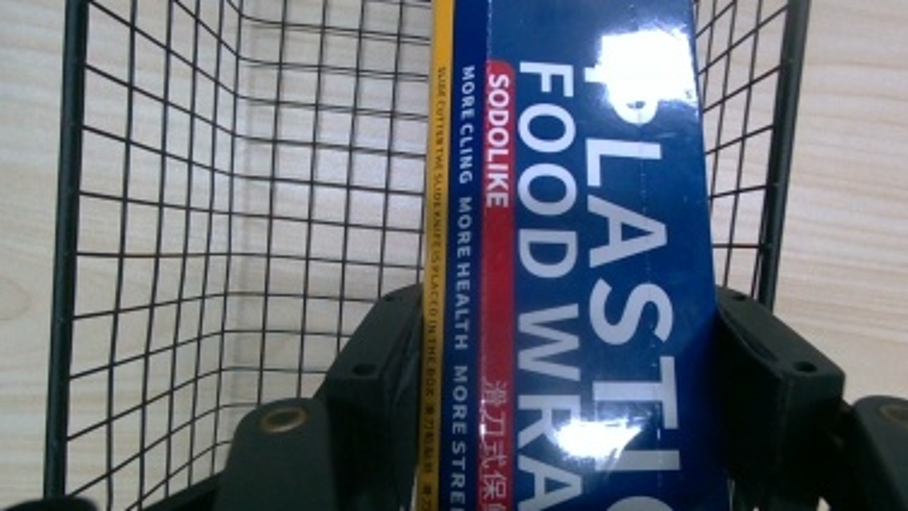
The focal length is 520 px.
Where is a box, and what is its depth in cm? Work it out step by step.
Location: (572, 476)
Edges: (425, 289), (714, 289)
Size in the image = 714 − 425 = 289 px
True size ≈ 4.8 cm
Depth = focal length × true size / size in the image = 520 × 4.8 / 289 = 8.6 cm
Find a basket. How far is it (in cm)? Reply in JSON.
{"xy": [246, 107], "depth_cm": 17.4}
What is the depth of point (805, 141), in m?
0.196
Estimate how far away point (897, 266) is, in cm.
20.4
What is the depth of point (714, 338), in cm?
8.7
